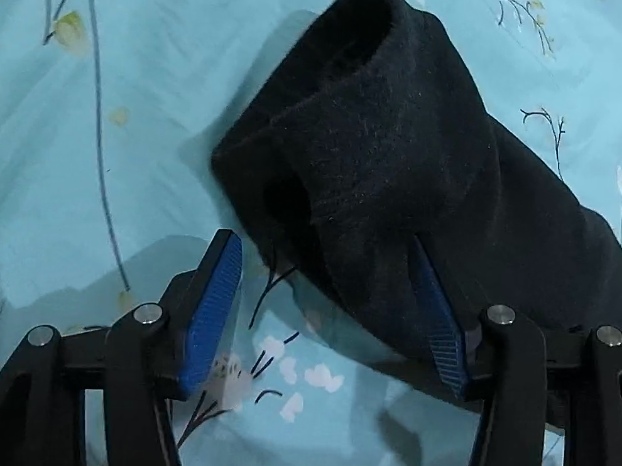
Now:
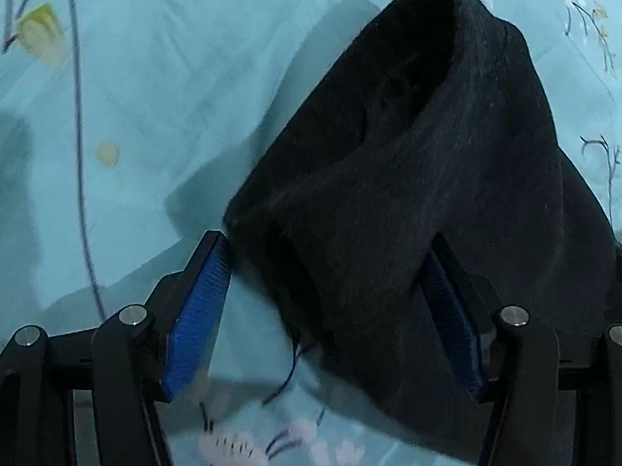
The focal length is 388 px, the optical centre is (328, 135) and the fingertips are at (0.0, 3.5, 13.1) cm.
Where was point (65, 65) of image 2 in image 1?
[88, 55]
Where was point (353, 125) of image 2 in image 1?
[305, 94]
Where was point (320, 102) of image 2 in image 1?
[281, 79]
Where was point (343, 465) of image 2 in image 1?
[315, 386]
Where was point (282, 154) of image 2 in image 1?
[253, 118]
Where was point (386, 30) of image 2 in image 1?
[329, 25]
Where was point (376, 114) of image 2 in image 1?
[325, 84]
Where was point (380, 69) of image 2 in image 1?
[325, 56]
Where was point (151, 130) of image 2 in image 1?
[154, 99]
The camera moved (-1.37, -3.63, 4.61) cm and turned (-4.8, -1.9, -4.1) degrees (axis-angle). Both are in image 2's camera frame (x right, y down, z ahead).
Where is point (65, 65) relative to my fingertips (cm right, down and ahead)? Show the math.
Same point in image 1: (88, 55)
Lens distortion: too large to triangulate
Depth ~ 11.9 cm
Right of the camera ~ -9.8 cm
Down from the camera ~ -2.6 cm
From the fingertips = (right, down, depth) - fingertips = (-9.8, -2.6, 11.9) - (0.0, 3.5, 13.1) = (-9.8, -6.1, -1.2) cm
Between the fingers? no
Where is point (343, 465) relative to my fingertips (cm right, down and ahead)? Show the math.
Same point in image 1: (315, 386)
Lens distortion: too large to triangulate
Depth ~ 13.1 cm
Right of the camera ~ 0.7 cm
Down from the camera ~ 15.2 cm
From the fingertips = (right, down, depth) - fingertips = (0.7, 15.2, 13.1) - (0.0, 3.5, 13.1) = (0.7, 11.7, 0.0) cm
Between the fingers? no
